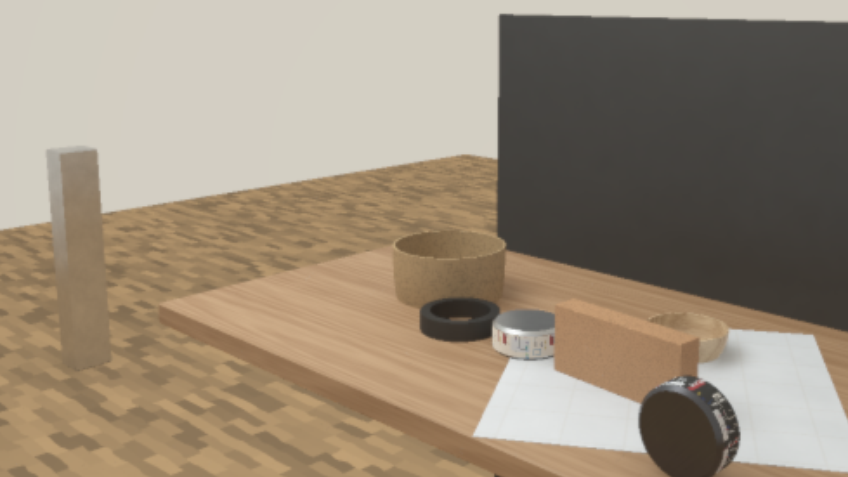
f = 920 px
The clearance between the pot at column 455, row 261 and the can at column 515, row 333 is 11.1 cm.
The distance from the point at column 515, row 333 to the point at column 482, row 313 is 14.1 cm.
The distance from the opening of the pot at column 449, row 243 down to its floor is 7.0 cm.
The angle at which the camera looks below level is 14°.
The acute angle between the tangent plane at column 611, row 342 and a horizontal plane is 90°.
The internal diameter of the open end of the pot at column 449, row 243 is 15.0 cm.
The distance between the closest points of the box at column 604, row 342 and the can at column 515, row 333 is 2.4 cm.
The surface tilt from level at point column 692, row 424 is 90°.
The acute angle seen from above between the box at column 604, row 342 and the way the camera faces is 39°.
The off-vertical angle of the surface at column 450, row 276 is 1°.
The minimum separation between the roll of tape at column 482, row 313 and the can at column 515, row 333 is 1.6 cm.
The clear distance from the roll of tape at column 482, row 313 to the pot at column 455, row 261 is 1.2 cm.
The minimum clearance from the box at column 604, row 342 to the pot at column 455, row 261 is 21.6 cm.
